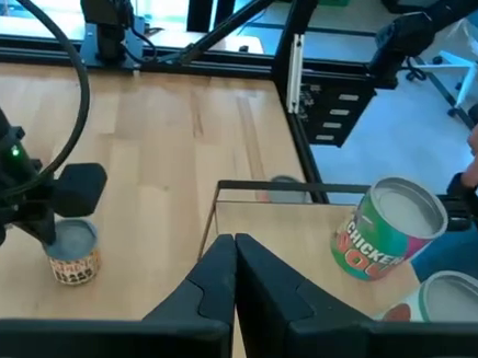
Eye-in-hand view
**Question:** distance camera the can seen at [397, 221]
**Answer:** 28.7 cm

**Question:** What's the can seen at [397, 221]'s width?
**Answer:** 6.0 cm

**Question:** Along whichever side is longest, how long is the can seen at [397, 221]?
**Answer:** 10.0 cm

